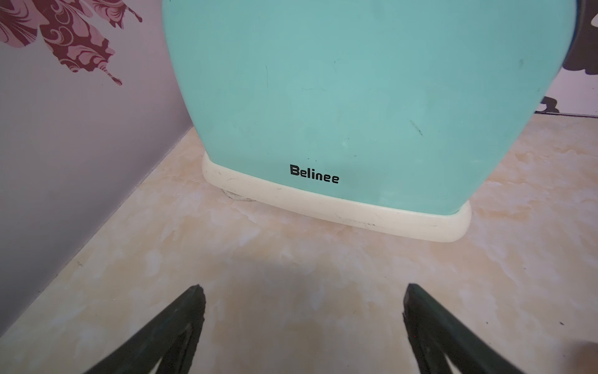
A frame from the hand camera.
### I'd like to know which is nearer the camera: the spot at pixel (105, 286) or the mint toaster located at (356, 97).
It's the mint toaster located at (356, 97).

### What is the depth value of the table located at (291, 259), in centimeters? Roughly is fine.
Close to 19 centimeters.

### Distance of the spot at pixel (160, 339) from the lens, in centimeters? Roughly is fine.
The depth is 7 centimeters.

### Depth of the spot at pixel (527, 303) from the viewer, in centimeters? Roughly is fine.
Approximately 16 centimeters.

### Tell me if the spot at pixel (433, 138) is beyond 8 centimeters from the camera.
Yes

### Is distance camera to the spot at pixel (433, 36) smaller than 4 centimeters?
No

